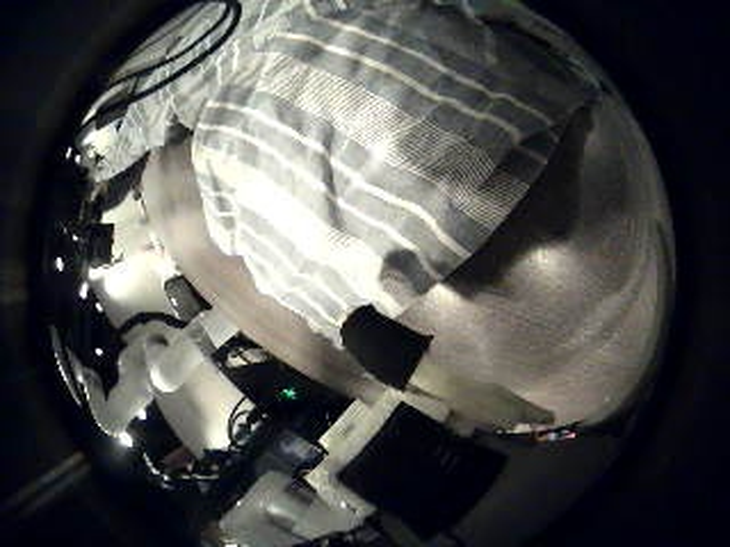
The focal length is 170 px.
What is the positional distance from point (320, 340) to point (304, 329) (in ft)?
0.061

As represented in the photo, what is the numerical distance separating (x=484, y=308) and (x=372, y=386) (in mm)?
136

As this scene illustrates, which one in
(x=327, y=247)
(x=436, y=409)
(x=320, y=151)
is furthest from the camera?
(x=436, y=409)

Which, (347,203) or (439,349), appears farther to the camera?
(439,349)

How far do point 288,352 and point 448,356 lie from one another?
18.5 cm

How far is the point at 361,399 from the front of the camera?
0.183 m

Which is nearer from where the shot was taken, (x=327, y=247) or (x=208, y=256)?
(x=327, y=247)

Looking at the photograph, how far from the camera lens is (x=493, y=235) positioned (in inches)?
2.46

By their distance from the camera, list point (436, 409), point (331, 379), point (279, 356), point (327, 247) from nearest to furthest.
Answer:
point (327, 247)
point (436, 409)
point (331, 379)
point (279, 356)

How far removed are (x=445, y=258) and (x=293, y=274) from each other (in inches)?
3.31

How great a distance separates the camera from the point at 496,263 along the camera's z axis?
6.6 cm

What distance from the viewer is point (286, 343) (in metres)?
0.187

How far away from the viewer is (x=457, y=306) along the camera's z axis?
0.084 metres

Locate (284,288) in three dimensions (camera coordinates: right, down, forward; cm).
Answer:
(-5.0, 1.3, 10.8)

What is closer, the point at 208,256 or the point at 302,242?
the point at 302,242

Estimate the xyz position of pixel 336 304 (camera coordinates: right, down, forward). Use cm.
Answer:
(-1.4, 2.1, 10.3)

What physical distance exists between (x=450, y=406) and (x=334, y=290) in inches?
6.41

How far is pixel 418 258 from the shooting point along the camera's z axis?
0.072 m

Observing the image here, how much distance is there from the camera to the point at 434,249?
0.068 m

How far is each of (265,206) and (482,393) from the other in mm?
208

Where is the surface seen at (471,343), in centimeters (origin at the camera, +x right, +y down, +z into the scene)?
(6.9, 4.6, 8.9)

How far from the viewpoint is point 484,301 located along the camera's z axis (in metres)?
0.076

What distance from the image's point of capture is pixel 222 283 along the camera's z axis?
201 millimetres
